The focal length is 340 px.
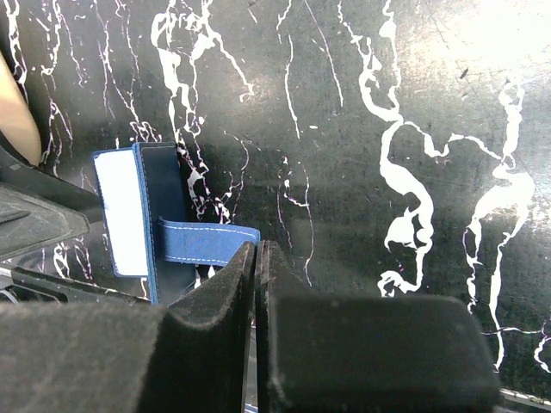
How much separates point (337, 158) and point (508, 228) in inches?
3.37

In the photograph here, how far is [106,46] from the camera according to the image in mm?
250

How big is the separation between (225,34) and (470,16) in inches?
5.03

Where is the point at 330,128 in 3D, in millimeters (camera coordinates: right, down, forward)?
(29, -43, 180)

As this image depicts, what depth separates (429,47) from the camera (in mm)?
149

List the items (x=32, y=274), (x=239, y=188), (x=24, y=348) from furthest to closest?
(x=32, y=274) > (x=239, y=188) > (x=24, y=348)

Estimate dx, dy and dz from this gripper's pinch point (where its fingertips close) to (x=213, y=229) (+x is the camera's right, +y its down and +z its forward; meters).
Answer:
(-0.027, -0.006, 0.039)

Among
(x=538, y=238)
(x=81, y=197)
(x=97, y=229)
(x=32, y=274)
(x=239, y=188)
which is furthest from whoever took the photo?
(x=32, y=274)

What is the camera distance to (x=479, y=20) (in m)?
0.14

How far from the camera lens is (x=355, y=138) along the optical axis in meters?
0.17

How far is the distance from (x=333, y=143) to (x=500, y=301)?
0.366 feet

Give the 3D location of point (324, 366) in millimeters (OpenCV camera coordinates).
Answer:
(5, 15, 32)

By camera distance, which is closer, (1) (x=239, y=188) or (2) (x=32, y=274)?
(1) (x=239, y=188)

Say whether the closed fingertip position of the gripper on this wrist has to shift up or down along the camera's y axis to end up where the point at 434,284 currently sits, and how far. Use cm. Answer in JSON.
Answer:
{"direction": "down", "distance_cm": 2.1}

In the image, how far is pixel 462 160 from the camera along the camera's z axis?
15.3 cm

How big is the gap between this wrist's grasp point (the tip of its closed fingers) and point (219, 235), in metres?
0.04

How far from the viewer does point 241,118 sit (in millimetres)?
206

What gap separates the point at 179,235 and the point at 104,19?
6.88 inches

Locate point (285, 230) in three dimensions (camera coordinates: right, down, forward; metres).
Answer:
(0.006, 0.013, 0.209)

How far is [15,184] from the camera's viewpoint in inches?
10.29

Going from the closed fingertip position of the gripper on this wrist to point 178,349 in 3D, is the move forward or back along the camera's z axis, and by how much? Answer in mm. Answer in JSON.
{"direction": "back", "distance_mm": 107}

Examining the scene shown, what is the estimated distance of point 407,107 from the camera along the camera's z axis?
0.16 m

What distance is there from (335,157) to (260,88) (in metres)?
0.06

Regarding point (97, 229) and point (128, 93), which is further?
point (97, 229)

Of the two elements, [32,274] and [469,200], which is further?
[32,274]

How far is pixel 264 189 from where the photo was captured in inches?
8.25

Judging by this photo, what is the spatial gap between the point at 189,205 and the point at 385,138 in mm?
143
